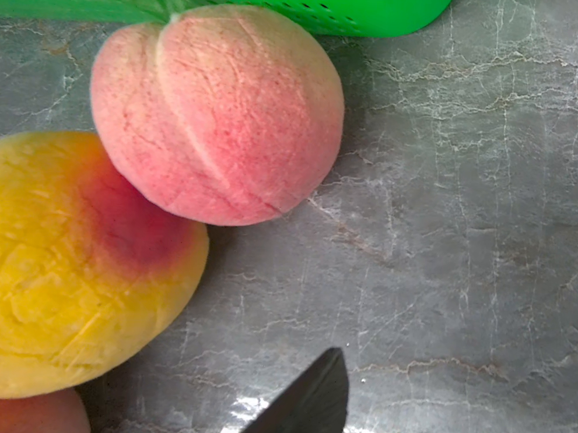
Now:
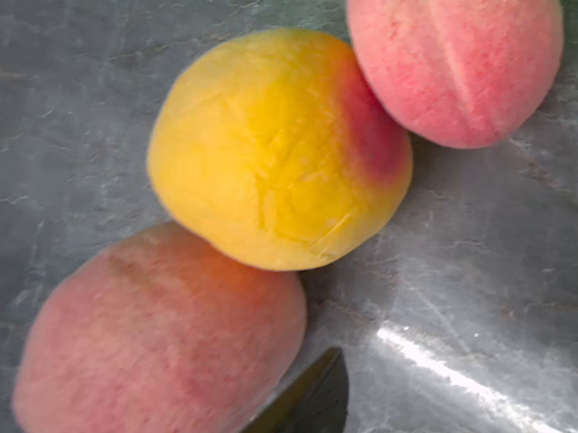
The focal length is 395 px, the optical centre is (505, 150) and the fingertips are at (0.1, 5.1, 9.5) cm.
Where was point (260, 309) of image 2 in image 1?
out of view
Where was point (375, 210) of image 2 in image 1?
[139, 304]
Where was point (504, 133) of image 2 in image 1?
[278, 202]
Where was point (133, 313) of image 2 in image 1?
out of view
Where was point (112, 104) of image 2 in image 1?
out of view
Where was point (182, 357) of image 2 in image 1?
out of view
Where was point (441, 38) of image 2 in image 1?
[180, 122]
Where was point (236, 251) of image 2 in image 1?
out of view
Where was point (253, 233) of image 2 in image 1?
out of view
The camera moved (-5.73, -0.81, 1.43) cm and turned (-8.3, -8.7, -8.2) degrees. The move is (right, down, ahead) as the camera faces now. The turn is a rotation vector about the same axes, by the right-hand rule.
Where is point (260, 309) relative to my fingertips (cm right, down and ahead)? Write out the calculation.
In image 1: out of view, so can't triangulate
Estimated depth ≈ 13.8 cm
Right of the camera ≈ -8.6 cm
Down from the camera ≈ 5.2 cm
Offset = (right, down, depth) - fingertips = (-8.6, 5.2, 13.8) - (0.1, 5.1, 9.5) = (-8.7, 0.1, 4.3) cm
Would the fingertips close on that exact spot? no
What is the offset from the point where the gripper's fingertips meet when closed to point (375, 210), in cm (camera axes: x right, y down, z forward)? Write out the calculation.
In image 1: (139, 304)
Lens distortion: small
With the camera's turn undone = (139, 304) rotated by (8.3, 8.7, 8.2) degrees = (235, 187)
Parallax in x = 235 - 375 = -140 px
Pixels from centre = 235 - 505 = -270 px
Depth = (focal length · move right - pixels from centre · move ahead) / parallax = (395 · (-5.73) - (-270) · 1.43) / (-140) = (-2263.35 - (-386.1)) / (-140) = -1877.25 / (-140) = 13.4 cm
Right of the camera = (x - centre x) · depth / focal length = (375 - 505) · 13.4 / 395 = -4.4 cm
Down from the camera = (y - centre y) · depth / focal length = (210 - 150) · 13.4 / 395 = 2.0 cm
Offset = (right, down, depth) - fingertips = (-4.4, 2.0, 13.4) - (0.1, 5.1, 9.5) = (-4.5, -3.1, 3.9) cm
Would the fingertips close on that exact spot? no
